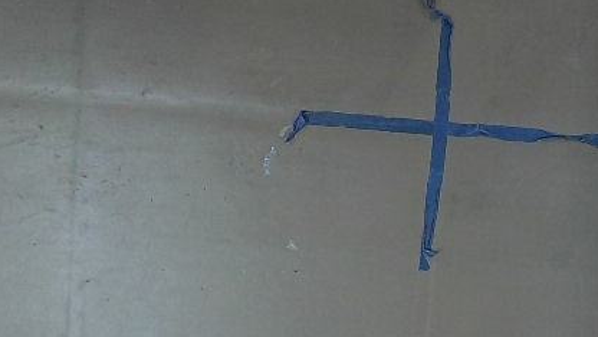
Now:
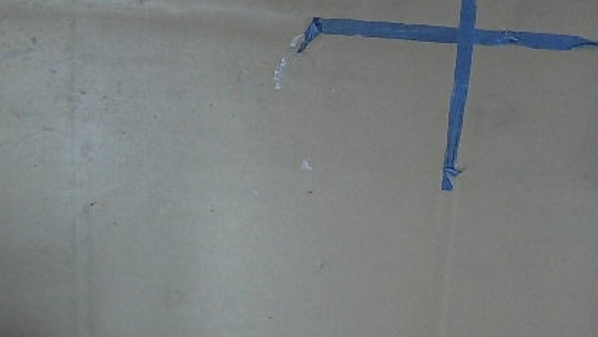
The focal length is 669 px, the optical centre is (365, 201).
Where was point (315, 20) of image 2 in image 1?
[303, 113]
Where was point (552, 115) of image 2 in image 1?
[521, 201]
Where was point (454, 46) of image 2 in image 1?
[430, 138]
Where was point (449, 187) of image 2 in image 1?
[426, 268]
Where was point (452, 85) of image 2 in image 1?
[428, 173]
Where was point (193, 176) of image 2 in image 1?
[184, 255]
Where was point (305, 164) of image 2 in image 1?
[291, 245]
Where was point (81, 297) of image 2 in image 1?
out of view
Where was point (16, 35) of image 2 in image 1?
[24, 123]
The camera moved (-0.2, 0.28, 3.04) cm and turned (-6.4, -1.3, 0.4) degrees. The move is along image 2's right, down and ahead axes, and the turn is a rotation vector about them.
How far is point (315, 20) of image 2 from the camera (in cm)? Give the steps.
Same point in image 1: (303, 113)
Lens distortion: small
Without the rotation = (303, 113) rotated by (6.4, 1.3, -0.4) degrees = (316, 36)
Parallax in y = 36 - 20 = 16 px
Pixels from centre = 36 - 201 = -165 px
Depth = (focal length * move down - pixels from centre * move ahead) / parallax = (669 * 0.28 - (-165) * 3.04) / 16 = (187.32 - (-501.6)) / 16 = 688.92 / 16 = 43.1 cm
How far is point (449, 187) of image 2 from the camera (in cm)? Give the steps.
Same point in image 1: (426, 268)
Lens distortion: small
Without the rotation = (426, 268) rotated by (6.4, 1.3, -0.4) degrees = (441, 193)
Parallax in x = 441 - 449 = -8 px, too small to triangulate
Depth by eye ≈ 45.4 cm
